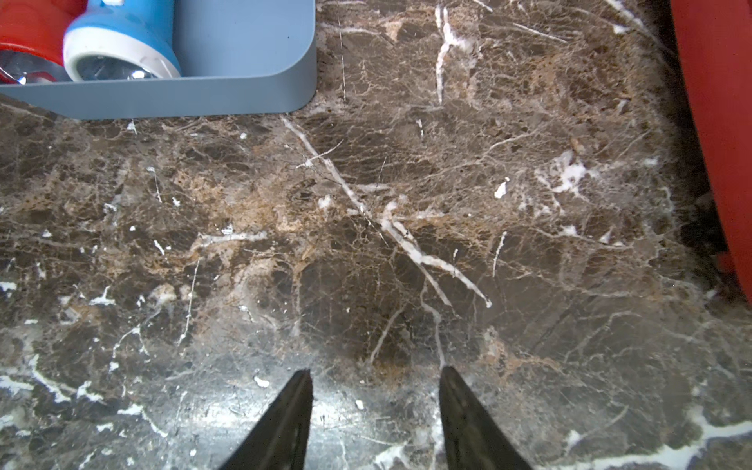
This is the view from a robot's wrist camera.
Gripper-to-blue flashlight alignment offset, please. left: 13.2 centimeters and up: 11.1 centimeters
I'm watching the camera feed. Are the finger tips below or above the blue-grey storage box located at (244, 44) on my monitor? below
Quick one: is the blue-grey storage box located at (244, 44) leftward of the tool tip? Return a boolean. true
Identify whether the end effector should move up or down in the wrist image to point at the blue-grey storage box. up
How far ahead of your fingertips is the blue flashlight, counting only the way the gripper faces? approx. 9.7 centimeters
